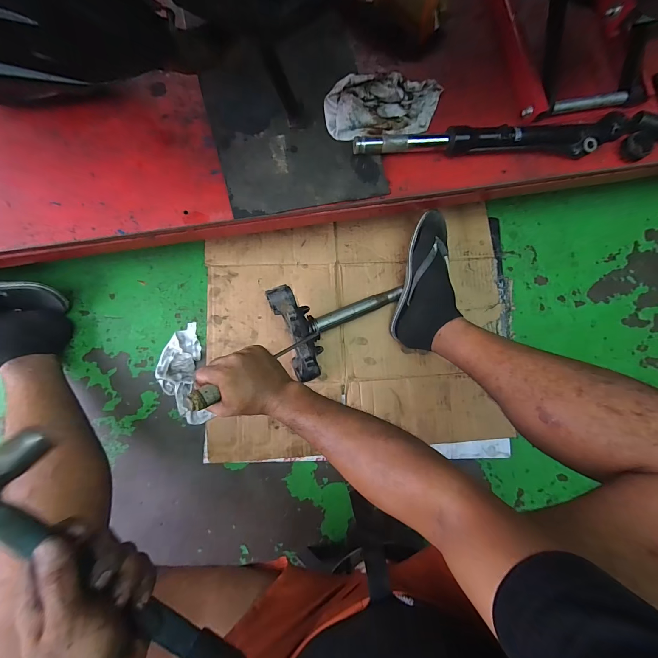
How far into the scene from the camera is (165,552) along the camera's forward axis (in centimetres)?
55.8

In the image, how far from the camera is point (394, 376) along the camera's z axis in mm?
622

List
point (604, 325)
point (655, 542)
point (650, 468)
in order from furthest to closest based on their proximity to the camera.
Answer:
point (604, 325)
point (650, 468)
point (655, 542)

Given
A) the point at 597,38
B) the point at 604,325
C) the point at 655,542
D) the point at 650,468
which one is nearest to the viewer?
the point at 655,542

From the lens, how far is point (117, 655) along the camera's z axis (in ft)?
0.75

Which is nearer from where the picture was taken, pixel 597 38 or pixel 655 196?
pixel 597 38

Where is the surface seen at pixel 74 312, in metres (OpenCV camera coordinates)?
(-0.492, -0.032, 0.583)

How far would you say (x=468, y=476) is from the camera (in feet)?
0.99

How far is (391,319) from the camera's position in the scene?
0.63 m

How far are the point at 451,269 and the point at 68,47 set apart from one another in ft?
2.07

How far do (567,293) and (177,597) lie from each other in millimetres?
873

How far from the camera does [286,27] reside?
308mm

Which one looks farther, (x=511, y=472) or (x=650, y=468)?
(x=511, y=472)

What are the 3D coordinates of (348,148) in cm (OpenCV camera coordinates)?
(3.2, -30.3, 50.7)

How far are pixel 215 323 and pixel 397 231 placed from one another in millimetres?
424

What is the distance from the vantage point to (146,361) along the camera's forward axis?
1.936 ft

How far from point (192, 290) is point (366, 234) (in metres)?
0.38

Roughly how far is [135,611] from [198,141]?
59.8 centimetres

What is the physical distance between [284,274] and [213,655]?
0.53 meters

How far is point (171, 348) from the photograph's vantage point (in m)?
0.59

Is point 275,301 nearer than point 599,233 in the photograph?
Yes

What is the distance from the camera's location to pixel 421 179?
52.6 centimetres

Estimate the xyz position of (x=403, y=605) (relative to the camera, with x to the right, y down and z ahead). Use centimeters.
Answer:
(7.3, 27.3, 29.8)
